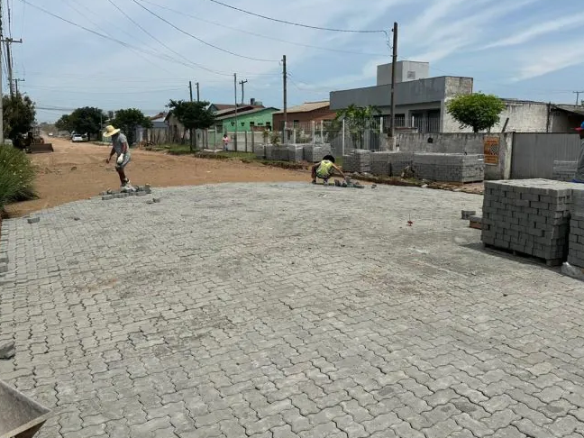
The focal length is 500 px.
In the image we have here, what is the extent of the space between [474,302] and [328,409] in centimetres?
244

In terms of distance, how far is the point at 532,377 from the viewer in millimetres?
3421

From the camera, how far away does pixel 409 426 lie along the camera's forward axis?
9.48 ft

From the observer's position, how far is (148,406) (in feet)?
10.6

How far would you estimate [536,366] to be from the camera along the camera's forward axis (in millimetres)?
3573

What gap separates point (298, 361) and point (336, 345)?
1.33 ft

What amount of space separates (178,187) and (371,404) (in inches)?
545

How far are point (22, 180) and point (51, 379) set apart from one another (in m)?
11.2

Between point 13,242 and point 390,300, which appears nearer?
point 390,300

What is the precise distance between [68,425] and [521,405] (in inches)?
109

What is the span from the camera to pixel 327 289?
5.37 m

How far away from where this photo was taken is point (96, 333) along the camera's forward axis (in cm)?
444

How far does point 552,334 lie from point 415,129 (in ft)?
103

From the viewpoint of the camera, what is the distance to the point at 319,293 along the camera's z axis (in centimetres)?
526

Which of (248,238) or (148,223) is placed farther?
(148,223)

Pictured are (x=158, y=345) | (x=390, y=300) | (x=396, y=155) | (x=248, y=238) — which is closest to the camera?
(x=158, y=345)

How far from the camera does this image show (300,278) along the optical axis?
5807 millimetres

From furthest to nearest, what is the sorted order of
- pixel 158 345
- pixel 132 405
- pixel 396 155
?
pixel 396 155 → pixel 158 345 → pixel 132 405

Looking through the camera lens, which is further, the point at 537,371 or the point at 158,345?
the point at 158,345

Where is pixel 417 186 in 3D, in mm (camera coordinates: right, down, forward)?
(4125, -1081, 16134)

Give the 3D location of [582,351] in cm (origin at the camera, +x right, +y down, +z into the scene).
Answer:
(225, 102, 381)

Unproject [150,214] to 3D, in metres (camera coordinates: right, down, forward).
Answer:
(-2.92, -0.09, 10.33)

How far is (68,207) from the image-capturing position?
11.9 meters
